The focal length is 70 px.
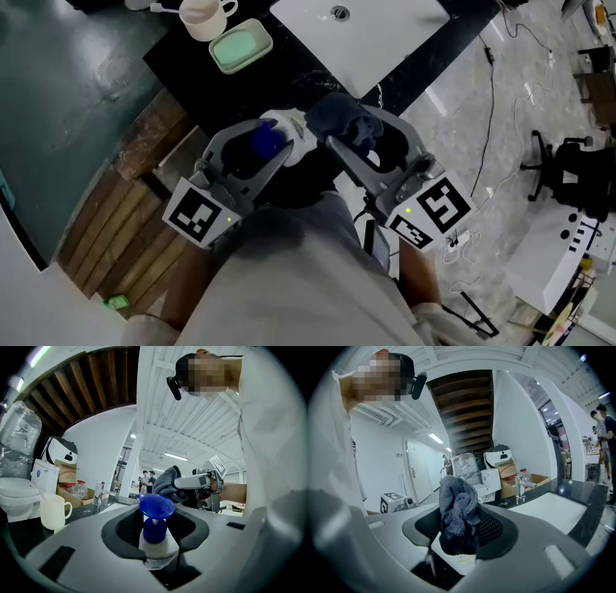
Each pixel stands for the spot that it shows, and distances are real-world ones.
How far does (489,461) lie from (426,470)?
2.367 meters

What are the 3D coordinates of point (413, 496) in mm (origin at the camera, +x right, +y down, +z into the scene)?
(-1350, 816, 1776)

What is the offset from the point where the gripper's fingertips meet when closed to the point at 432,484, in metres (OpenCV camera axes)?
(-1.191, 0.653, 2.824)

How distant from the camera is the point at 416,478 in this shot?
204.8 cm

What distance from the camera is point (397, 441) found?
153.4cm

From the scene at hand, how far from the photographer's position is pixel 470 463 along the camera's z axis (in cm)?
143.2

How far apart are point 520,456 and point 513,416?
727mm

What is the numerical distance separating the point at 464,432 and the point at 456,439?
305 mm

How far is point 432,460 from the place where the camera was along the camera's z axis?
129.85 inches

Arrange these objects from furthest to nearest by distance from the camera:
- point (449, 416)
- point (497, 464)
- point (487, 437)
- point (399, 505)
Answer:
point (487, 437)
point (449, 416)
point (497, 464)
point (399, 505)

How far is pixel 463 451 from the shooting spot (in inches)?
94.41

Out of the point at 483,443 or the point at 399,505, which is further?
the point at 483,443

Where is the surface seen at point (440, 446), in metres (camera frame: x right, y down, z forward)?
(-1.246, -1.276, 4.129)

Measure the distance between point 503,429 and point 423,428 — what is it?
2.337m

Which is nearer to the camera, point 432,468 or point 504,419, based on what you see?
point 504,419

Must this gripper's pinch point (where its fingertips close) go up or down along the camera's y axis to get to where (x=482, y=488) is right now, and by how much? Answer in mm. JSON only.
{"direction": "down", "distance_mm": 251}

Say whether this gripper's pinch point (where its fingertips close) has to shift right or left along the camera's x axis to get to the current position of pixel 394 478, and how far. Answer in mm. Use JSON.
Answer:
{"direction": "left", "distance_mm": 1555}

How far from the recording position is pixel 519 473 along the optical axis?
1.241ft

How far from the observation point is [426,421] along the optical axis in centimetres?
177.6

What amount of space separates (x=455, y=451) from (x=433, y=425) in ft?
4.030

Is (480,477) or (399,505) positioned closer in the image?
(399,505)

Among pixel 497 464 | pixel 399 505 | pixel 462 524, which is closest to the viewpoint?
pixel 462 524

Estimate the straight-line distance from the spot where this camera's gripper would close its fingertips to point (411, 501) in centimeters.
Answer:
17.9

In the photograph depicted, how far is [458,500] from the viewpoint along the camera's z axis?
7.6 centimetres

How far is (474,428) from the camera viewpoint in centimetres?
176.0

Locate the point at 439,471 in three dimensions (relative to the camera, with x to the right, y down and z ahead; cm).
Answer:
(-117.4, 16.6, 378.9)

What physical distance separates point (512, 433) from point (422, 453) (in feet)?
9.538
